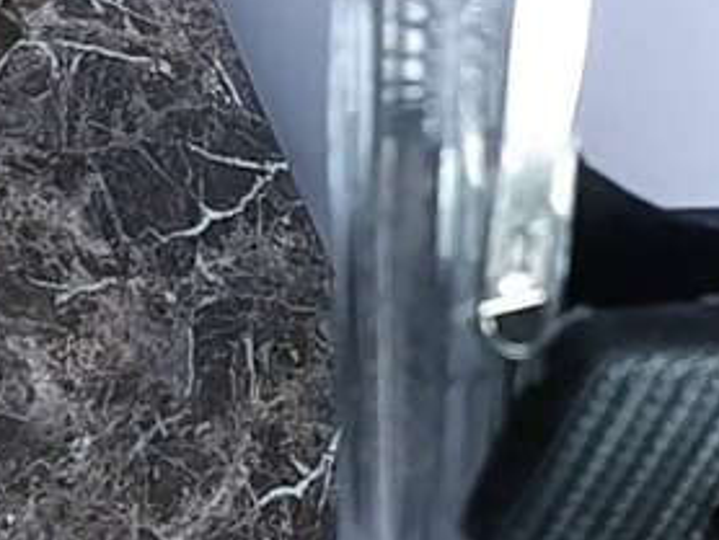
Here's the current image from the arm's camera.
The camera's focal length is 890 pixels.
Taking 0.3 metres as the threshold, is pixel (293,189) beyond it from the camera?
yes
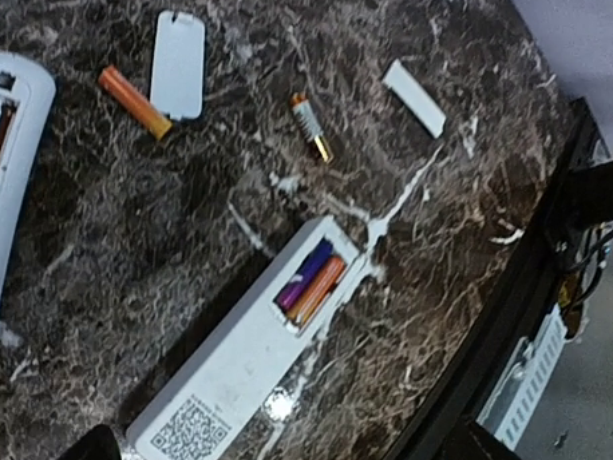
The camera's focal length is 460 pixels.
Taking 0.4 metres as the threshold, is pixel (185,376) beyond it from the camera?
no
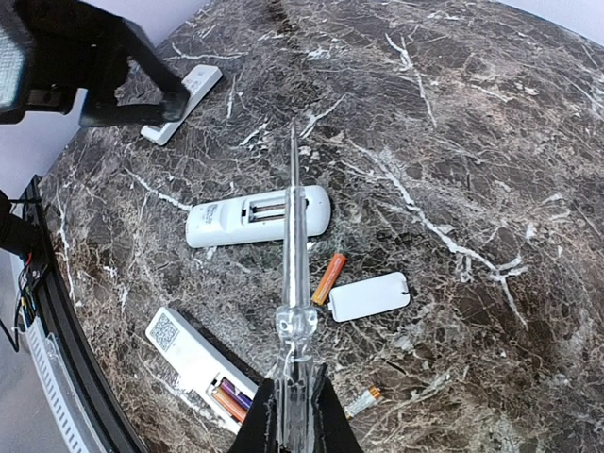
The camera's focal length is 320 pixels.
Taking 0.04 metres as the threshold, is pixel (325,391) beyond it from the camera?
yes
